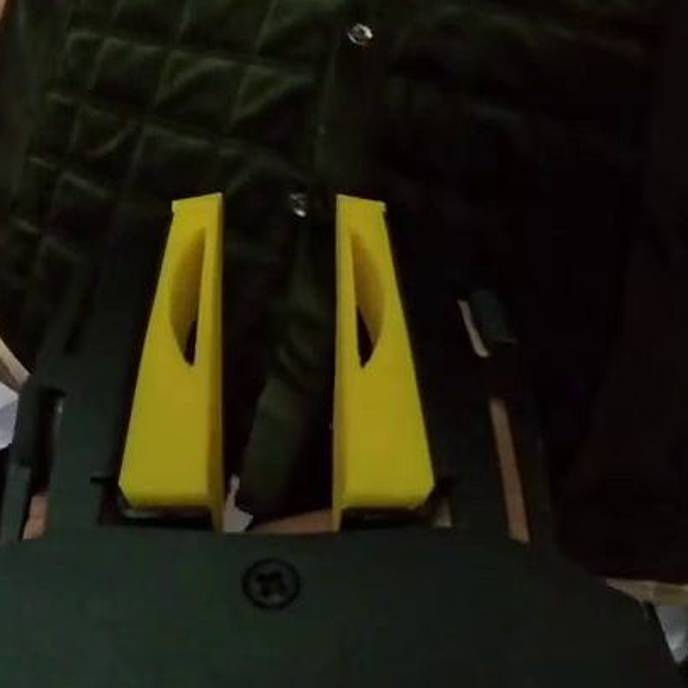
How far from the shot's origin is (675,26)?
161 millimetres

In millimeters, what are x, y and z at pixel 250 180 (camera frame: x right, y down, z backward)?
(-47, -82, -227)

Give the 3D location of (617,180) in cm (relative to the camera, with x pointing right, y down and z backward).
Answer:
(12.6, -6.6, -18.7)

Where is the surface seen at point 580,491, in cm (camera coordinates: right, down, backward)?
(11.6, 7.7, -22.0)

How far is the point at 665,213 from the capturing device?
18.3 cm

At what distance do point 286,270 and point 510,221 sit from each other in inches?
4.38

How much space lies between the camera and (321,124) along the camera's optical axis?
0.212 metres

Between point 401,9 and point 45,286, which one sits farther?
point 45,286

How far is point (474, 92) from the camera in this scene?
19.3cm

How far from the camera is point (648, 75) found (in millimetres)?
170

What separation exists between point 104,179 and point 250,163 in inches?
3.93

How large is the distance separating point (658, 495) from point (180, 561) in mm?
241

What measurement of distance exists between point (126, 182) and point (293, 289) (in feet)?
0.393

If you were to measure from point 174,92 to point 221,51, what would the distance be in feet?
0.120

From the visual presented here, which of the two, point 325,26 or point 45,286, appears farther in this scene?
point 45,286

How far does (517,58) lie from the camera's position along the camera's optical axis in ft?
0.605

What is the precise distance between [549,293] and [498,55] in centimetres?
11.2

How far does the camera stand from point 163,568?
52mm

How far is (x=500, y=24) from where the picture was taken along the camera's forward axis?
0.181 m

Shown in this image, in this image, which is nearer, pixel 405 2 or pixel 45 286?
pixel 405 2

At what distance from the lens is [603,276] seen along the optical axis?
0.199 metres
